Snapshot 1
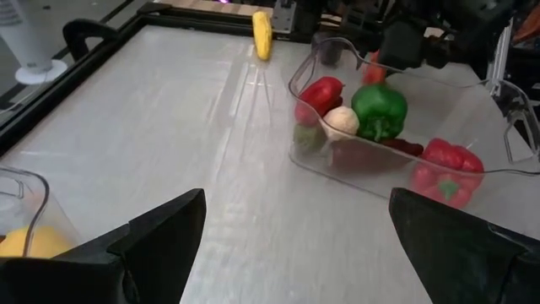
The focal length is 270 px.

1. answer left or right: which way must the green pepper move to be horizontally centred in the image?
left
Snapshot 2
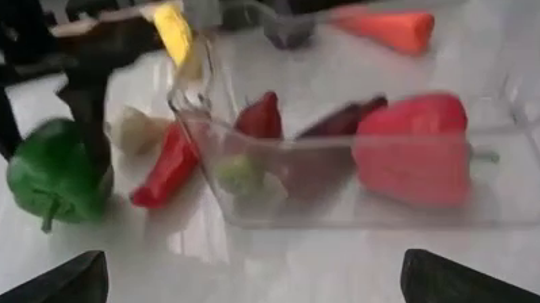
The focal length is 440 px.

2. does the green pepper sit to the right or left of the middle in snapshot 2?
left
